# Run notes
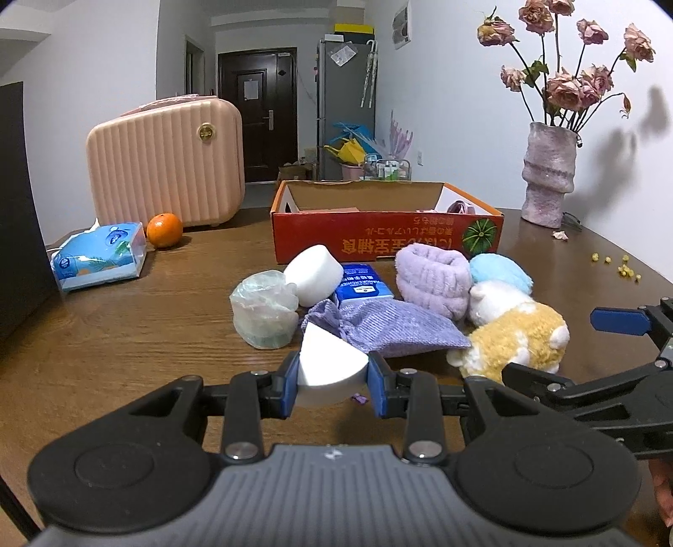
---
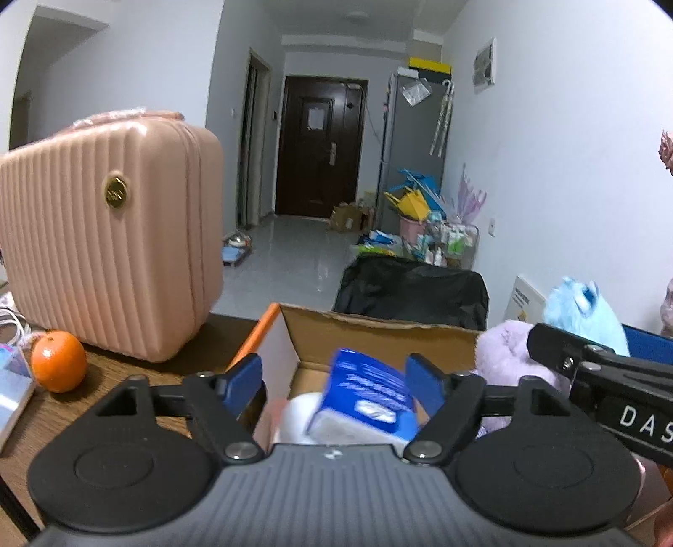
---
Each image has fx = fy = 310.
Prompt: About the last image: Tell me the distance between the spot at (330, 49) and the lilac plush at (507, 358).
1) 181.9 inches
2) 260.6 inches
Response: 1

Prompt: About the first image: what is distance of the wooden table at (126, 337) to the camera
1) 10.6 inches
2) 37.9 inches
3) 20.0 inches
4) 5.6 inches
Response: 1

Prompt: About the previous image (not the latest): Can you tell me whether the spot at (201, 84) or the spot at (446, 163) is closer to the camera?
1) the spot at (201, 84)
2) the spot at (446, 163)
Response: 2

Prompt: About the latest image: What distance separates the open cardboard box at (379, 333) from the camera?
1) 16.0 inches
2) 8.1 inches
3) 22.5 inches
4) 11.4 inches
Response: 4

